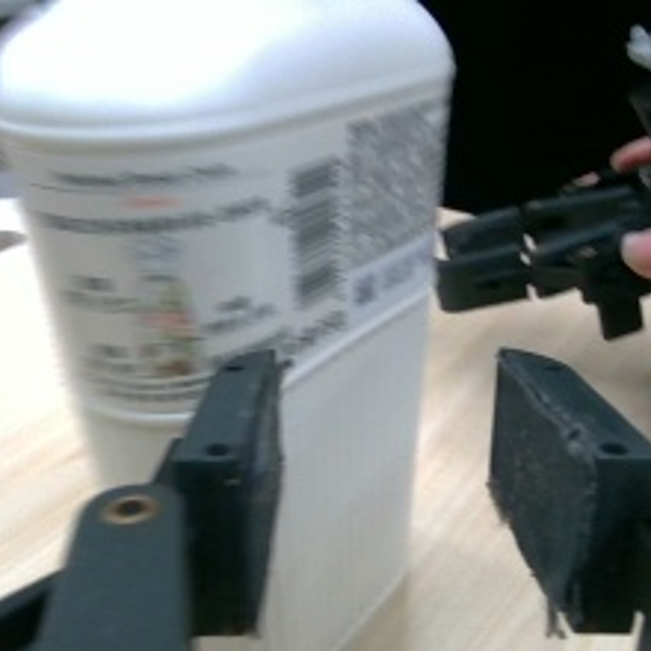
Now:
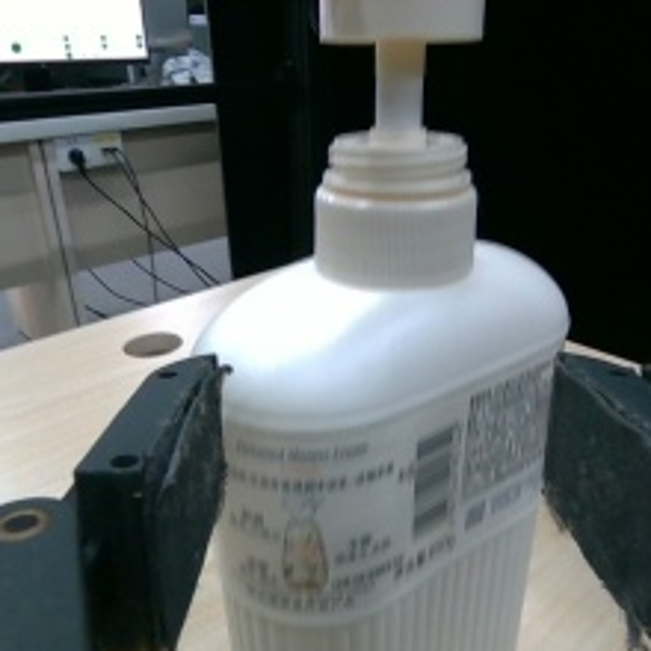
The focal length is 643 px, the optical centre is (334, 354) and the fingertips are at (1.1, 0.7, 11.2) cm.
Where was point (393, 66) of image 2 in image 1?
out of view
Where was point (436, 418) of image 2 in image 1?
[311, 145]
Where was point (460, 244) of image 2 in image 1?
out of view
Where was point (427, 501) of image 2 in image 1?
[311, 260]
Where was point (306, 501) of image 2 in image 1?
[156, 247]
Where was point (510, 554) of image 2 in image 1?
[405, 348]
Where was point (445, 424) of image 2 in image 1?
[322, 156]
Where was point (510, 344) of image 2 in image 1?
[392, 64]
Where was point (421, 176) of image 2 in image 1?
out of view
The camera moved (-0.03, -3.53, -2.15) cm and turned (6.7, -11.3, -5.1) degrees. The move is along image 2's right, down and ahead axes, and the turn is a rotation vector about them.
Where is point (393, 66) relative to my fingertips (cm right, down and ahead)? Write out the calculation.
Same point in image 1: out of view, so can't triangulate
Depth by eye ≈ 12.7 cm
Right of the camera = (x - centre x) * depth / focal length = (393 - 334) * 12.7 / 643 = 1.2 cm
Down from the camera = (y - centre y) * depth / focal length = (66 - 354) * 12.7 / 643 = -5.7 cm
Offset = (right, down, depth) - fingertips = (1.2, -5.7, 12.7) - (1.1, 0.7, 11.2) = (0.1, -6.4, 1.5) cm
Between the fingers? no
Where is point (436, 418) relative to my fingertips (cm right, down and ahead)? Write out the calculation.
Same point in image 1: (311, 145)
Lens distortion: small
Corrected for the turn = (311, 145) rotated by (-6.7, 11.3, 5.1) degrees = (453, 228)
Disparity in y = 228 - 418 = -190 px
Pixels from centre = 228 - 354 = -126 px
Depth = (focal length * move down - pixels from centre * move ahead) / disparity = (643 * (-3.53) - (-126) * (-2.15)) / (-190) = (-2269.79 - 270.9) / (-190) = -2540.69 / (-190) = 13.4 cm
Right of the camera = (x - centre x) * depth / focal length = (436 - 334) * 13.4 / 643 = 2.1 cm
Down from the camera = (y - centre y) * depth / focal length = (418 - 354) * 13.4 / 643 = 1.3 cm
Offset = (right, down, depth) - fingertips = (2.1, 1.3, 13.4) - (1.1, 0.7, 11.2) = (1.0, 0.6, 2.2) cm
Between the fingers? no
